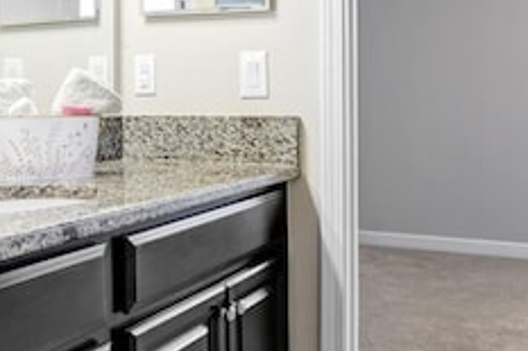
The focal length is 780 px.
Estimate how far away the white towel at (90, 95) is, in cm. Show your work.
Opposite edges: (51, 103), (121, 103)
Physical span ≈ 17.6 cm
Span in the image = 121 - 51 = 70 px
Distance from the camera = focal length * physical span / span in the image = 780 * 17.6 / 70 = 196.1 cm
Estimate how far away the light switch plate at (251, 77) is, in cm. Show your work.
Opposite edges: (252, 50), (254, 99)
Physical span ≈ 13.0 cm
Span in the image = sqrt((254 - 252)^2 + (99 - 50)^2) = 49 px
Distance from the camera = focal length * physical span / span in the image = 780 * 13.0 / 49 = 206.9 cm
